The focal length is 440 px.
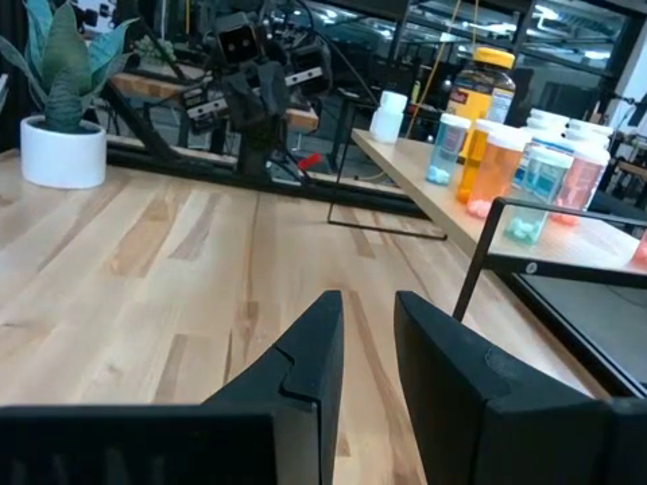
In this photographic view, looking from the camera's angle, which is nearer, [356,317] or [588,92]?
[356,317]

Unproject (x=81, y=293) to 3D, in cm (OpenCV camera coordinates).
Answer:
(-21.3, 4.5, 39.1)

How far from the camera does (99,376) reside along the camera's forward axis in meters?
0.31

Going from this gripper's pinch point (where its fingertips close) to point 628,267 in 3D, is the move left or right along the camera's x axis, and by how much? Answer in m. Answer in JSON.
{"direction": "right", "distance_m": 0.199}

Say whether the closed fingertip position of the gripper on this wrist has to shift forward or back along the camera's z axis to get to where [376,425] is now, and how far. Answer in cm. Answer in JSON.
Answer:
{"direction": "forward", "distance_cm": 20.9}

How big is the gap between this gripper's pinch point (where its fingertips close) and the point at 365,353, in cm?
29.8

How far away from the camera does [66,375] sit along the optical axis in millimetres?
303

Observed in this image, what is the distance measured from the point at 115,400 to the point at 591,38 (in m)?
5.26

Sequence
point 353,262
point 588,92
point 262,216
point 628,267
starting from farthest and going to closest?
point 588,92, point 262,216, point 353,262, point 628,267

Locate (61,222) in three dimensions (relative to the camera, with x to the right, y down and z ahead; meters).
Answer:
(-0.296, -0.022, 0.501)

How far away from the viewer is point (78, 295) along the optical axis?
15.21 inches

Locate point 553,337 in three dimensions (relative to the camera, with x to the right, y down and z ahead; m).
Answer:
(0.262, 0.108, 0.492)

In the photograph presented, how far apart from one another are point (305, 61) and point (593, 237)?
372 millimetres

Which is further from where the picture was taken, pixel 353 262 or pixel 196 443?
pixel 353 262

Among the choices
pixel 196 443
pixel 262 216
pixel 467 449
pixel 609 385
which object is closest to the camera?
pixel 196 443

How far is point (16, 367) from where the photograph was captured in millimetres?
300

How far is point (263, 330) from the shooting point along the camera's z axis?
15.59 inches

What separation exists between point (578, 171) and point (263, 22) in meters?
0.40

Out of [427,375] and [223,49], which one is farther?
[223,49]

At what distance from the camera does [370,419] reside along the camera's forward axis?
0.32m

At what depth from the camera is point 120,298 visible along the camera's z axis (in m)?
0.40

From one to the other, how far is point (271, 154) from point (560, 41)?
4.67 metres

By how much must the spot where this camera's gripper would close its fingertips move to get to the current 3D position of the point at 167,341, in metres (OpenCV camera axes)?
(-0.139, 0.062, 0.248)

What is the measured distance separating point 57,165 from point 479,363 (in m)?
0.64

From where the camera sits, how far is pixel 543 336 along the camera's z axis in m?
0.49

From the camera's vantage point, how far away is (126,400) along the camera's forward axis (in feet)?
0.96

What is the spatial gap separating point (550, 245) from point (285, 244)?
0.34 meters
